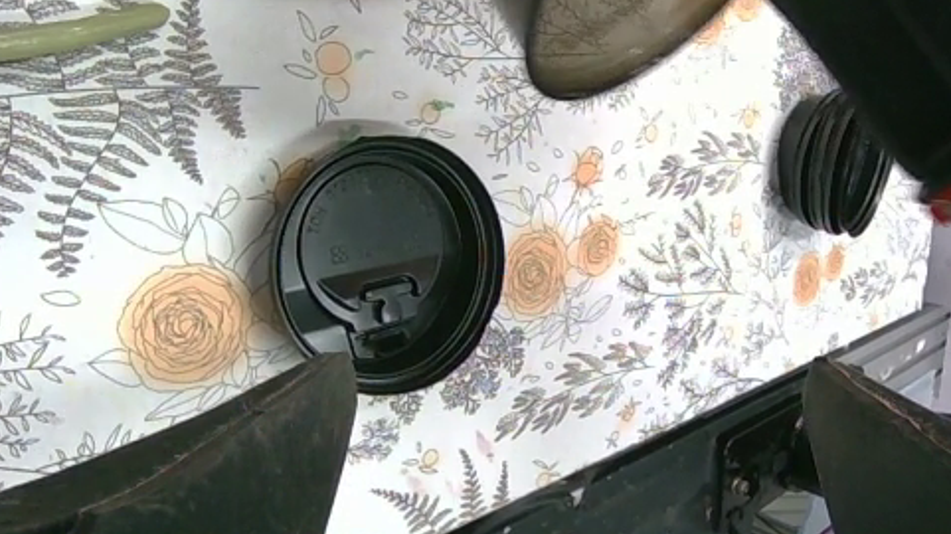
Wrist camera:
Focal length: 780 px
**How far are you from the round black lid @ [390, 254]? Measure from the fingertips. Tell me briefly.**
Distance from the claw tips to the round black lid @ [390, 254] is estimated at 15.4 centimeters.

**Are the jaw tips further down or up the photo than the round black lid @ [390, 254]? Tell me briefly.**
The jaw tips are further down in the photo.

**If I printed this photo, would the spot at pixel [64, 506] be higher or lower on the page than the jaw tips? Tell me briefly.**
The spot at pixel [64, 506] is lower in the photo.

